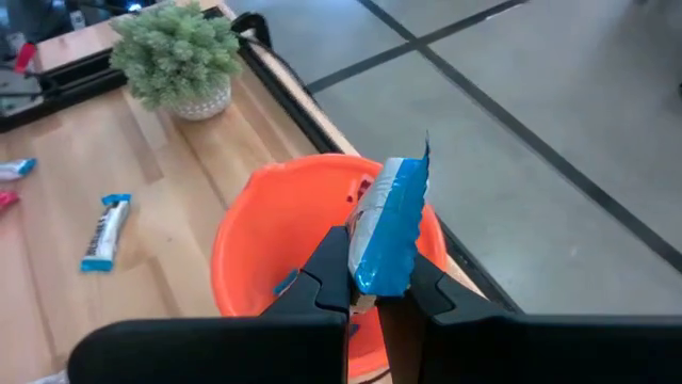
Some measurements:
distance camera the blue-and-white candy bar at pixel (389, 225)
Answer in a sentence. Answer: The range from the camera to the blue-and-white candy bar at pixel (389, 225) is 0.08 m.
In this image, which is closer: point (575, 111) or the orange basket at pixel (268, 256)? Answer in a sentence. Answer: Of the two, point (575, 111) and the orange basket at pixel (268, 256), the one nearest the camera is the orange basket at pixel (268, 256).
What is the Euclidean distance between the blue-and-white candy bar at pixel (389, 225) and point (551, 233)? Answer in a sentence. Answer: Measured point to point, the blue-and-white candy bar at pixel (389, 225) and point (551, 233) are 1.46 m apart.
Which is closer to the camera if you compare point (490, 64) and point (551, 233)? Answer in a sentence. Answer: Of the two, point (490, 64) and point (551, 233), the one nearest the camera is point (551, 233).
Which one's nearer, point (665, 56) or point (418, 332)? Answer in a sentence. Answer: Of point (665, 56) and point (418, 332), the lower depth value goes to point (418, 332).
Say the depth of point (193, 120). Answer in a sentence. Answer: Point (193, 120) is at a depth of 0.49 m.
